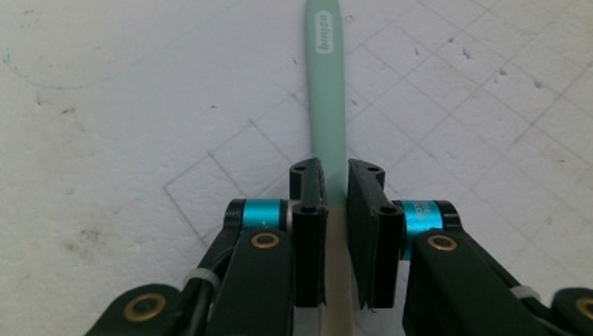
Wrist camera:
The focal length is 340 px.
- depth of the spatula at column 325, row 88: 0.125 m
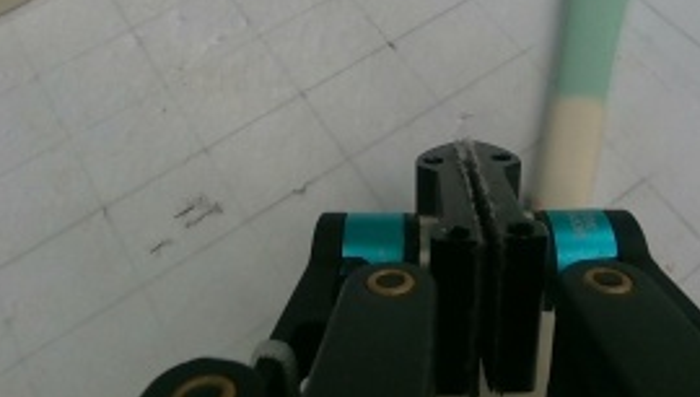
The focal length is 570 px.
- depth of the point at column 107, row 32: 0.137 m
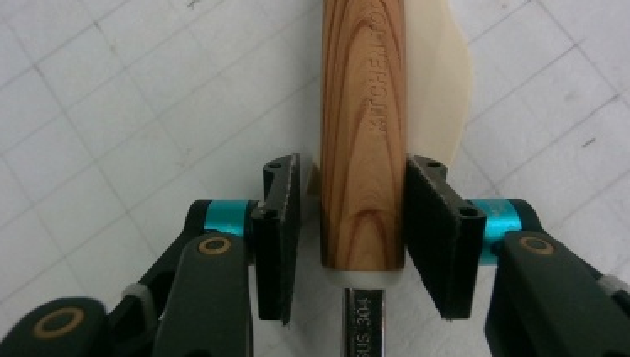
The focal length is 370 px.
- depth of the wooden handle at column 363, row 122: 0.079 m
